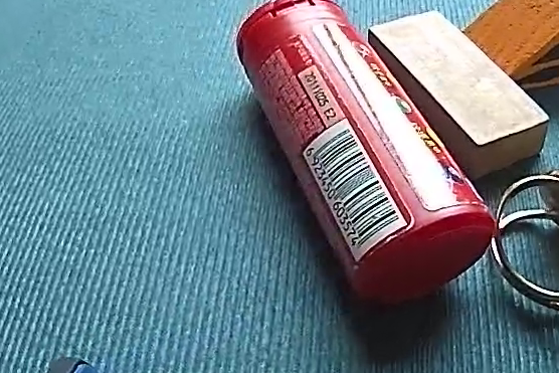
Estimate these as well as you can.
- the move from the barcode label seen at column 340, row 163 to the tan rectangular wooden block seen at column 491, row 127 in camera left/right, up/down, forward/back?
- right: 4.0 cm; up: 1.1 cm; forward: 2.6 cm
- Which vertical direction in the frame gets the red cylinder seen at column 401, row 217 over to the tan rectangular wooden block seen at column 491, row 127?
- up
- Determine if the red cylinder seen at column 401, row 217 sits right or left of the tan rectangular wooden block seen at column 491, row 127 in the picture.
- left
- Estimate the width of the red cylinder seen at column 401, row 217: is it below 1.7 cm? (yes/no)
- no
